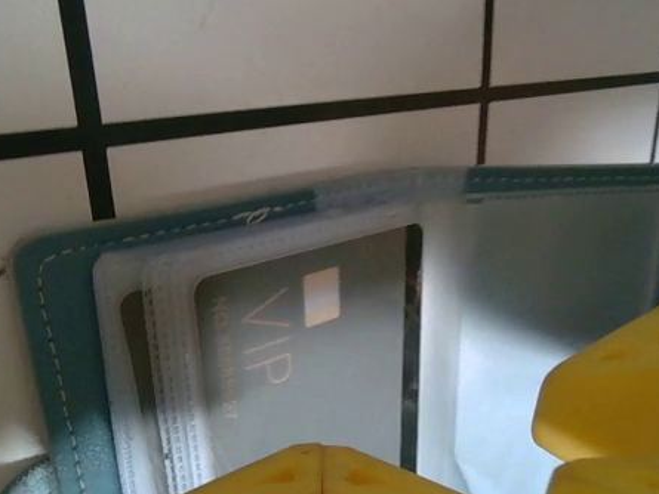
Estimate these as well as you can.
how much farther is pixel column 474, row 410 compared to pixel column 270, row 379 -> 0.044 metres
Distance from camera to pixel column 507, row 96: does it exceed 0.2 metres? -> No
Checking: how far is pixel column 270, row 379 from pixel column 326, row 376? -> 0.013 metres
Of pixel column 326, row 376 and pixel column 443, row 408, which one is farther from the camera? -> Pixel column 443, row 408
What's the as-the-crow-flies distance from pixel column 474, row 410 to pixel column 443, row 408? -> 0.013 metres
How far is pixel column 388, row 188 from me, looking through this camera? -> 0.135 metres
